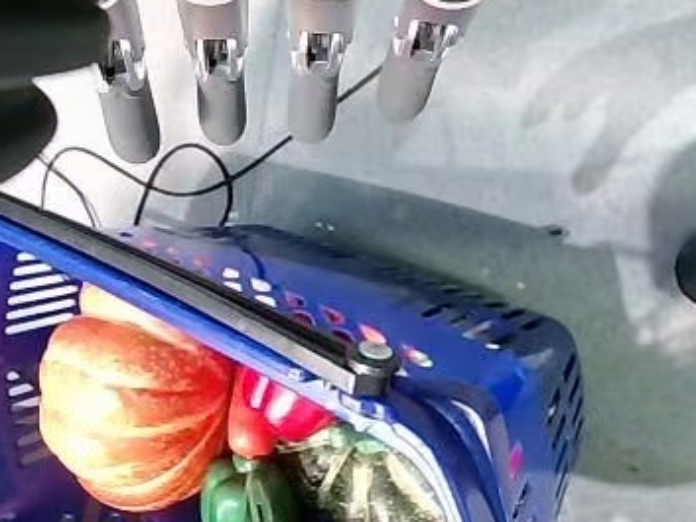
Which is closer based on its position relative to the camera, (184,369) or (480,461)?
(480,461)

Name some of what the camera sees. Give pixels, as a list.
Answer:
- basket [251, 322]

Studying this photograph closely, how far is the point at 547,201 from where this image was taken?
1.909ft

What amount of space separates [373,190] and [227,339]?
0.402 meters

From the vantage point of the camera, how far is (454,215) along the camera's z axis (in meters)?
0.623

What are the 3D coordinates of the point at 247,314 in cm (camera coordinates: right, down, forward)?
(-4.6, 2.4, 27.9)

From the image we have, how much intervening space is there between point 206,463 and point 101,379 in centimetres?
12.2

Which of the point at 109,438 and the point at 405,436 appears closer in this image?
the point at 405,436

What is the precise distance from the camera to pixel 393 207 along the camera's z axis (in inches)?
25.68

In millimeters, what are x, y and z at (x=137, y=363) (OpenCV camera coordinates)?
(-153, 74, 434)

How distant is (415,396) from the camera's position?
25.4 centimetres

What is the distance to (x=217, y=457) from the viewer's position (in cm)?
50.6

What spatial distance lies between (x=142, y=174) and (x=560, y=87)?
1.711 ft

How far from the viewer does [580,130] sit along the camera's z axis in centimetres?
56.1

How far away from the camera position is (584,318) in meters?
0.580

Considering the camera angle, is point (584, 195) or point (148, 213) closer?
point (584, 195)

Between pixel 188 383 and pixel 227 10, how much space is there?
0.363 m

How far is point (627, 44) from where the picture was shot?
53.7 cm
